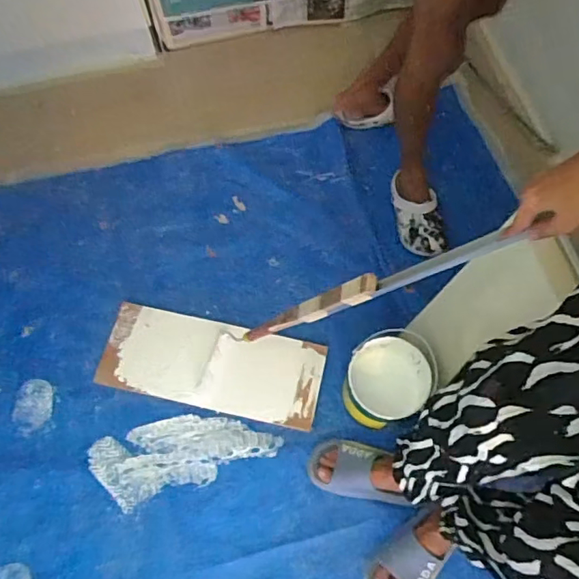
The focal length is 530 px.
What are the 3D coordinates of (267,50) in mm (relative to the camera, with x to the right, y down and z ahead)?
(-71, -791, 1747)

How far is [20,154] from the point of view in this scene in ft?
5.053

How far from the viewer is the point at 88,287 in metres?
1.375

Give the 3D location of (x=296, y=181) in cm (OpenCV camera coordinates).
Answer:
(2.0, -30.8, 150.1)

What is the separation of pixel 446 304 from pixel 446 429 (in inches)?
16.98

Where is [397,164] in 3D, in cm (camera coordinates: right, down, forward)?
(30.9, -35.8, 150.4)

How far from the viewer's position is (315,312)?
0.911 m

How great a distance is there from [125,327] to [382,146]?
874mm

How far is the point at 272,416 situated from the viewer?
1.251 meters

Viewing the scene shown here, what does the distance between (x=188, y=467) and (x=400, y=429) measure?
1.646ft

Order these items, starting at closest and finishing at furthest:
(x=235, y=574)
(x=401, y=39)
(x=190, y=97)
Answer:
(x=235, y=574) → (x=401, y=39) → (x=190, y=97)

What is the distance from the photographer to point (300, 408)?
1.259m

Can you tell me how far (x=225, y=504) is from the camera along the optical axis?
119.8cm

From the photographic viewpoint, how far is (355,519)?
46.70 inches

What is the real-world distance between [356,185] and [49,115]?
91.2cm

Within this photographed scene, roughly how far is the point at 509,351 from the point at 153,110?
1.506m

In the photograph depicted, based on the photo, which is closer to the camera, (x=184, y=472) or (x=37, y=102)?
(x=184, y=472)

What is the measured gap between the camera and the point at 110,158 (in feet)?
5.406

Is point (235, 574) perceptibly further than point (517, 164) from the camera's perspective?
No

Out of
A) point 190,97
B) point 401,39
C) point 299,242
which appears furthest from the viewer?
point 190,97

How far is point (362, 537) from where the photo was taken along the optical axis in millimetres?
1168

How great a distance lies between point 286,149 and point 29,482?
1.091 metres

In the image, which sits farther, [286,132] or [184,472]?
[286,132]
